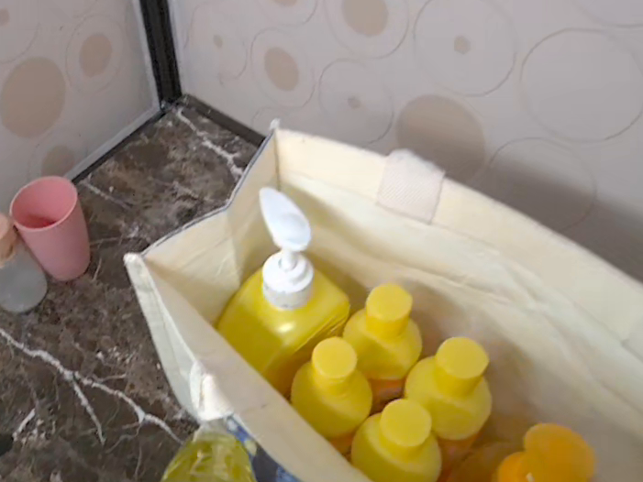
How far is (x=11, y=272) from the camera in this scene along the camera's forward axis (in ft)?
2.081

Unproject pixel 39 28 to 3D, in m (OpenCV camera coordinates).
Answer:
(-0.360, -0.253, 0.738)

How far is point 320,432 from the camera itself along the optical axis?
408 millimetres

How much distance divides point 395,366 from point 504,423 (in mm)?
111

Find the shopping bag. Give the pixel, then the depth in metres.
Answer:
(594, 320), 0.376 metres

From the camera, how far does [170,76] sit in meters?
0.943

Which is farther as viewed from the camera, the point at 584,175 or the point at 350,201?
the point at 584,175

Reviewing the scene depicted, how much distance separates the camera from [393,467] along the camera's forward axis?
381 millimetres

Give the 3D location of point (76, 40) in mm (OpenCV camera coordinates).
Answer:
(-334, -254, 795)

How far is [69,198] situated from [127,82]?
11.89 inches

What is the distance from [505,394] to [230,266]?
0.216 m

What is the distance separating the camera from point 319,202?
448 mm

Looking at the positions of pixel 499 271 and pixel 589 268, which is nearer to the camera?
pixel 589 268

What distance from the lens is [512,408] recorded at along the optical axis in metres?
0.480

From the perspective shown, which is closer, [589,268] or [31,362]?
[589,268]

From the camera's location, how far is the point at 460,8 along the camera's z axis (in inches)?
24.93

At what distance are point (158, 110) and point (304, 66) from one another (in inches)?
12.19

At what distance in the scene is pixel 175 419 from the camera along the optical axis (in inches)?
23.98
